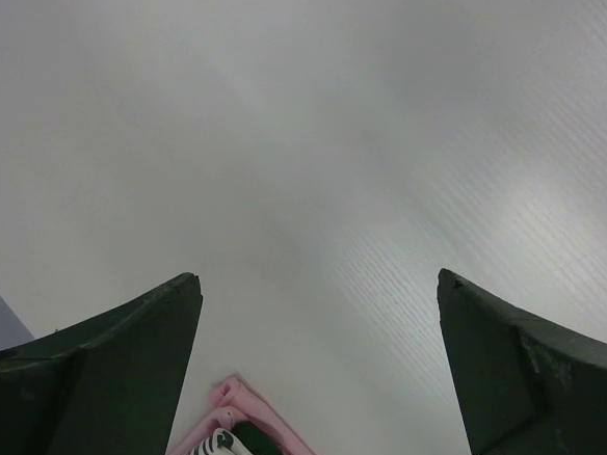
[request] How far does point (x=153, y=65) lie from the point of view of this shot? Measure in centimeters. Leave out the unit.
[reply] 29.5
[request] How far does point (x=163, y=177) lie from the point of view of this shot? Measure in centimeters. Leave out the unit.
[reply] 31.3
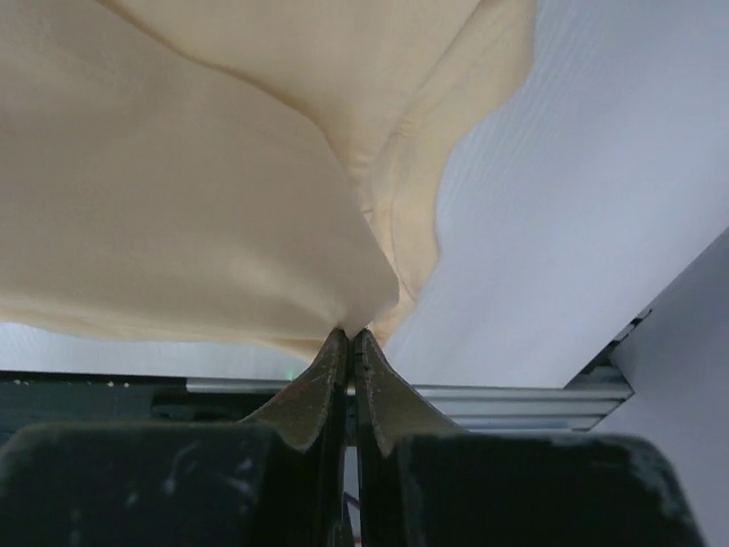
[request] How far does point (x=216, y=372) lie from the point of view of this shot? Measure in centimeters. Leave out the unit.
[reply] 31.3
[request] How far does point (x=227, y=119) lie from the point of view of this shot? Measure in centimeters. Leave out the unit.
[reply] 17.8
